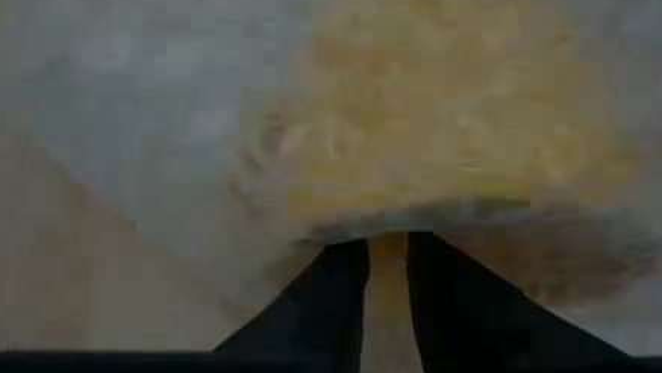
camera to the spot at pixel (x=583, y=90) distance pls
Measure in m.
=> 0.116 m
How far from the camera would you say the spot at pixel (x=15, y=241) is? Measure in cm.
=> 15.6 cm
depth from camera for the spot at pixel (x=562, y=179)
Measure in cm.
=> 11.0 cm
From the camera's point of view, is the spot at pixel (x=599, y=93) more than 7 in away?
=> nope
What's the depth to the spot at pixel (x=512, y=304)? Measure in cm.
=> 7.1 cm
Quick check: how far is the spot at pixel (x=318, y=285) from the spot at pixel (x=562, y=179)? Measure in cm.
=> 6.6 cm
